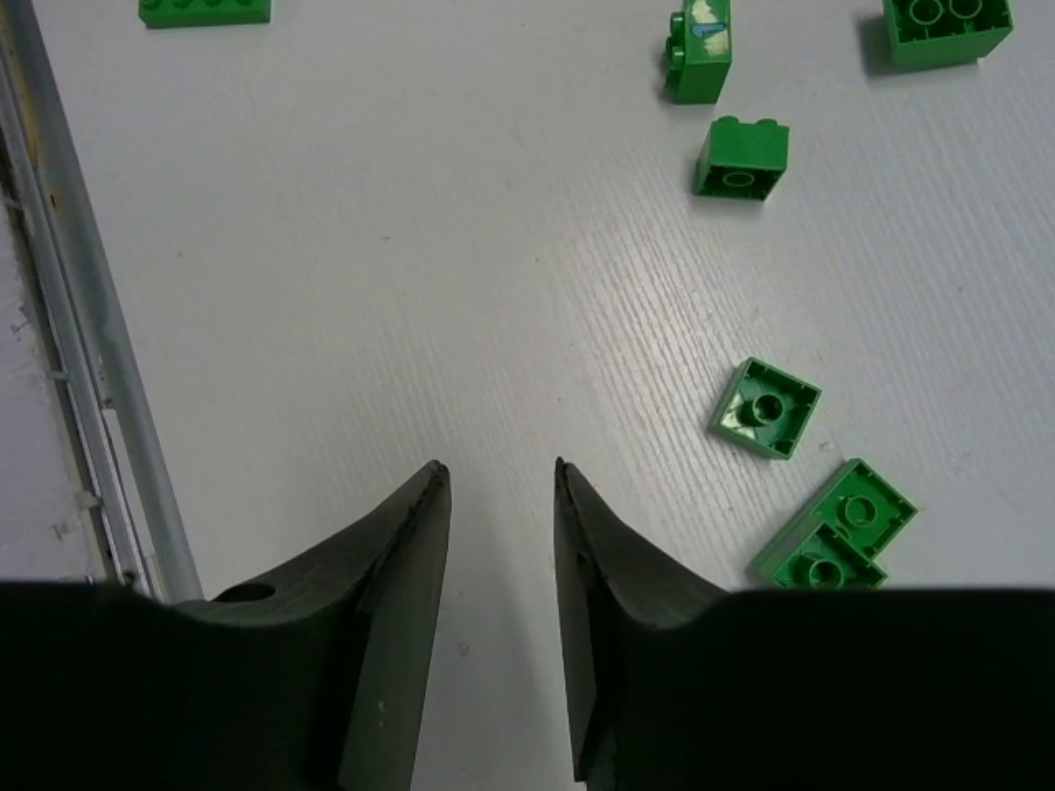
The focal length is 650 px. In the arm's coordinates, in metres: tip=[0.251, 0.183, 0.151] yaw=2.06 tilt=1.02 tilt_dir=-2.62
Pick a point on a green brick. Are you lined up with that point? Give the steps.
Green brick: at (932, 32)
Spot straight below the gripper: (531, 484)
Error right in the image: about 0.175 m
Error up in the image: about 0.197 m
Image right, in the arm's axes = (cos(yaw), sin(yaw)) = (cos(2.06), sin(2.06)) = (-0.470, 0.883)
Image up, in the arm's axes = (-sin(yaw), cos(yaw)) = (-0.883, -0.470)
Move = error right * image right + error up * image up = 0.175 * (-0.470, 0.883) + 0.197 * (-0.883, -0.470) = (-0.256, 0.062) m
Goal = tip + move = (0.251, 0.183) + (-0.256, 0.062) = (-0.005, 0.245) m
Length of the move = sqrt((-0.256)^2 + 0.062^2) = 0.263 m
Lined up (within 0.02 m)? 0.263 >= 0.02, so no
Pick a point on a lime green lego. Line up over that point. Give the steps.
Lime green lego: at (701, 28)
Spot straight below the gripper: (531, 484)
Error right in the image: about 0.073 m
Error up in the image: about 0.190 m
Image right, in the arm's axes = (cos(yaw), sin(yaw)) = (cos(2.06), sin(2.06)) = (-0.470, 0.883)
Image up, in the arm's axes = (-sin(yaw), cos(yaw)) = (-0.883, -0.470)
Move = error right * image right + error up * image up = 0.073 * (-0.470, 0.883) + 0.190 * (-0.883, -0.470) = (-0.202, -0.025) m
Goal = tip + move = (0.251, 0.183) + (-0.202, -0.025) = (0.049, 0.158) m
Length of the move = sqrt((-0.202)^2 + (-0.025)^2) = 0.204 m
Already lined up (within 0.02 m)? 0.204 >= 0.02, so no
